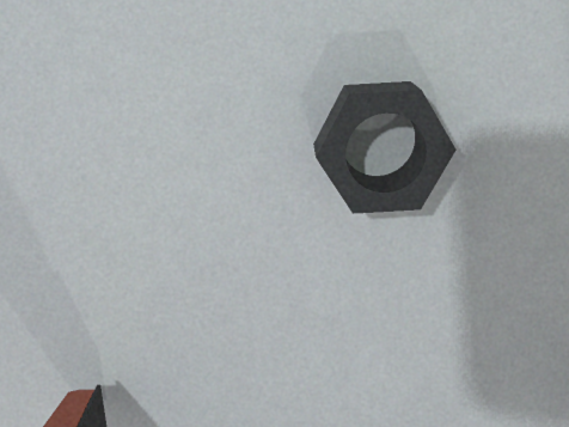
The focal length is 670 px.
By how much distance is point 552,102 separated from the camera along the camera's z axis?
0.310ft

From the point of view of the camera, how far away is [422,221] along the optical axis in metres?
0.10

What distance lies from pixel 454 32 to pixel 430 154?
0.02 meters

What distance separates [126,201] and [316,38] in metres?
0.04

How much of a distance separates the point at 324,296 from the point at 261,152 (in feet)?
0.08

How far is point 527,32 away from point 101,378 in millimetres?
83

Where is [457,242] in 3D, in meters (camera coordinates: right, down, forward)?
(0.026, 0.004, 0.101)

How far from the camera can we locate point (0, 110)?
3.75 inches

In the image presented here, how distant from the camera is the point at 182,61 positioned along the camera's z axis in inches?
3.66

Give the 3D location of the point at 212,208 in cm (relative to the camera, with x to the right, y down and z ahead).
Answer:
(-1.1, -0.1, 10.0)

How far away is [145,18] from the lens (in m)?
0.09

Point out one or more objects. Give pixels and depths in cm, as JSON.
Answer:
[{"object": "nut", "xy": [399, 182], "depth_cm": 9.2}]

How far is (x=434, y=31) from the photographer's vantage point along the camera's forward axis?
92 millimetres

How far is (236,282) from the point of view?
103 millimetres

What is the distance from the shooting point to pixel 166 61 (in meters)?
0.09
